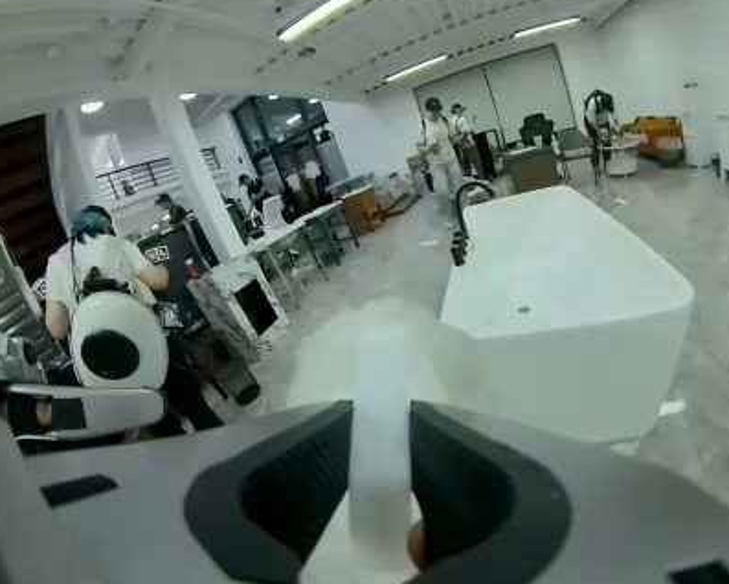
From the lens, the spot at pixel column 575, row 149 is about 2.84 metres away.
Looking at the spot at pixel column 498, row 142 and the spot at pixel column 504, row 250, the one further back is the spot at pixel column 498, row 142.
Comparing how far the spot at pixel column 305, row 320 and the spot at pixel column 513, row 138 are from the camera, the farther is the spot at pixel column 513, row 138.
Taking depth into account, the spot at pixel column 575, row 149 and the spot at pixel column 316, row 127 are 5.59 metres apart.
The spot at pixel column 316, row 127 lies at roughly 6.08 metres from the camera.
